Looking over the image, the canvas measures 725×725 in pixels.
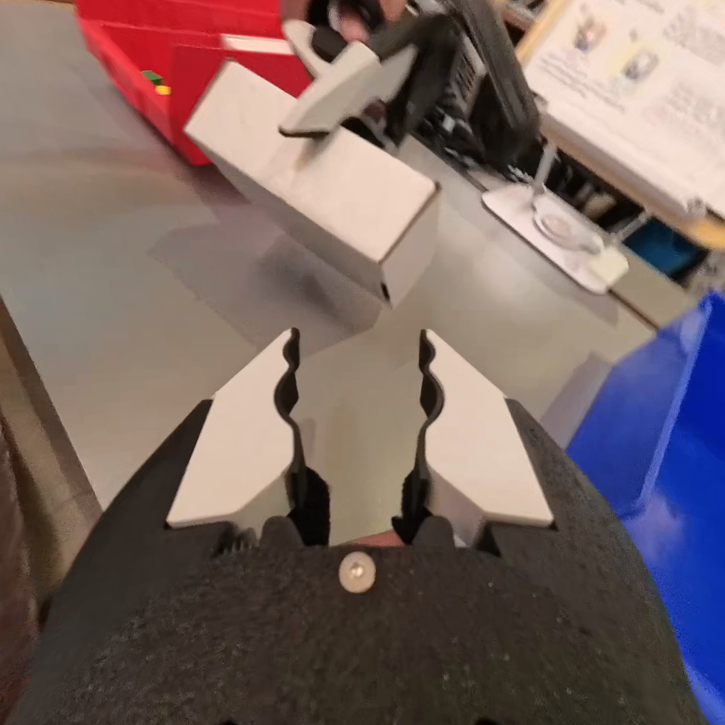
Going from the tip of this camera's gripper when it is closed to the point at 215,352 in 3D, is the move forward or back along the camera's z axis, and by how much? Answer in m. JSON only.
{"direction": "forward", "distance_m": 0.076}

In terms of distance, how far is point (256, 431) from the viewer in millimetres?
81

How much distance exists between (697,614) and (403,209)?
1.132 feet

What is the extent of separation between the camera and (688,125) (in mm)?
305

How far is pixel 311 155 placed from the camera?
0.17m

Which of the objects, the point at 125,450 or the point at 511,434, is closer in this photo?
the point at 511,434

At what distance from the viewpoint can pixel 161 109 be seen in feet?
0.95

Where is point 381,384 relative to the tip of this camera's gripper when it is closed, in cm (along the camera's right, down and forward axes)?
(1.7, 3.4, 10.1)

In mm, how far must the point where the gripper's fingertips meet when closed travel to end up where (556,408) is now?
240

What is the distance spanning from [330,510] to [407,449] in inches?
2.79

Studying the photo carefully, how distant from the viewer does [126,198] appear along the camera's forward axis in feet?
0.94

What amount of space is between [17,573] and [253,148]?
283 mm

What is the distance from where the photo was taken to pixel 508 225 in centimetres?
46.0

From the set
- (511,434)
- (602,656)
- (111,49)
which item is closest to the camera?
(602,656)

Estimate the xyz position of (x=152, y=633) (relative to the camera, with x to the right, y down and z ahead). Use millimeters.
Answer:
(-30, 39, 43)

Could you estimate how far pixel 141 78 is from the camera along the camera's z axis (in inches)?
11.96

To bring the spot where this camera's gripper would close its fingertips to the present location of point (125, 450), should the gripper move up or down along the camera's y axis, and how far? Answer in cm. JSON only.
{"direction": "down", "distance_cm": 6.7}

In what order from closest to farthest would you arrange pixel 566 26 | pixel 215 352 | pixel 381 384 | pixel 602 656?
1. pixel 602 656
2. pixel 215 352
3. pixel 381 384
4. pixel 566 26

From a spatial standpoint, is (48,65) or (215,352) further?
(48,65)

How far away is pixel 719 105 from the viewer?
0.29 meters

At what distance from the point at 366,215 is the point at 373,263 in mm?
26

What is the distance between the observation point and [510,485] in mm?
67

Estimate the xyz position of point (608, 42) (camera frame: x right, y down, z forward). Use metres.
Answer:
(0.264, -0.343, 0.326)

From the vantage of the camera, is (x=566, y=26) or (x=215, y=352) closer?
(x=215, y=352)

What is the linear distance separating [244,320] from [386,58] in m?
0.19

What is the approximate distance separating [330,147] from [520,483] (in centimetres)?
18.4

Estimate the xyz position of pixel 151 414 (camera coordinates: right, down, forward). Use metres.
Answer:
(-0.135, 0.033, 0.194)
